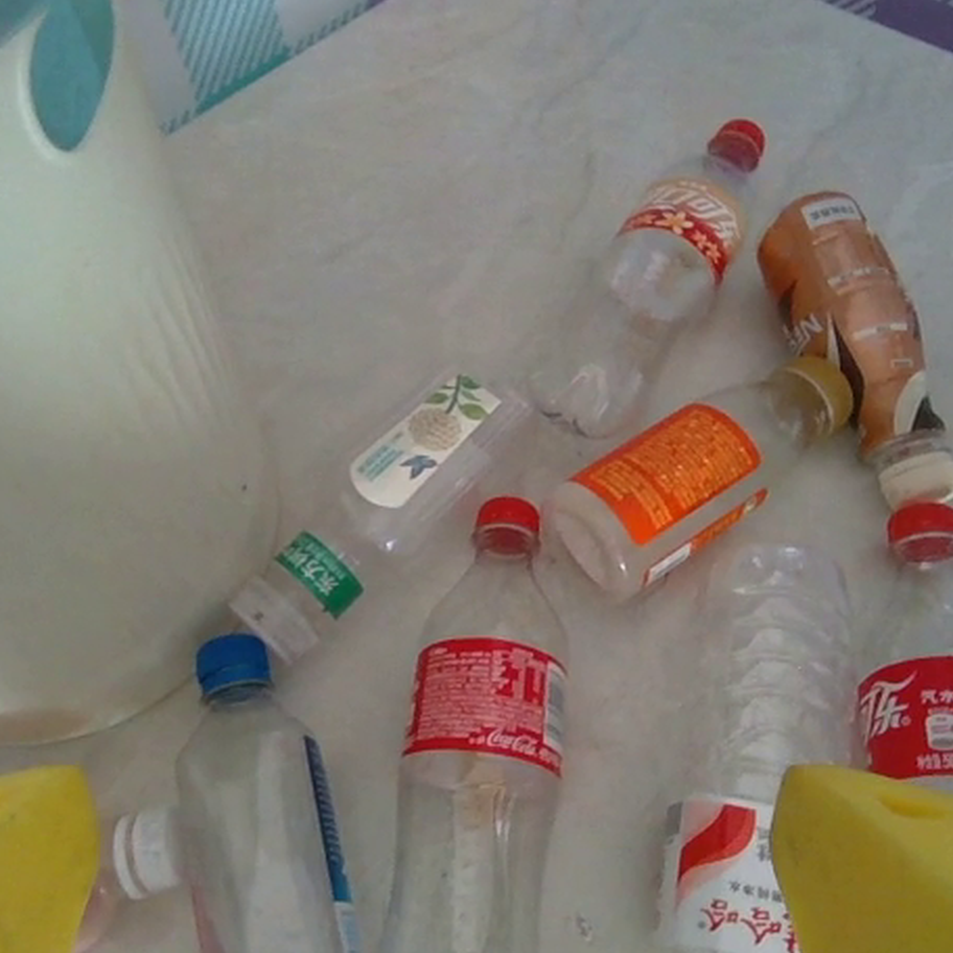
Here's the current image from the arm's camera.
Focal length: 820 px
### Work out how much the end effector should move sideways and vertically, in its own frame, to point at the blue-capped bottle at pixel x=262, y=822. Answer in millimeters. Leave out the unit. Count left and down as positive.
[62, 171]

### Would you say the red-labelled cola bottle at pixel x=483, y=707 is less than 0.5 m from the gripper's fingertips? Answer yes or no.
Yes.

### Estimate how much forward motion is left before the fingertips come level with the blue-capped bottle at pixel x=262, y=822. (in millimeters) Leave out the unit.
155

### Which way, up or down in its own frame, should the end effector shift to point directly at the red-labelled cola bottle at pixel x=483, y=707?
down

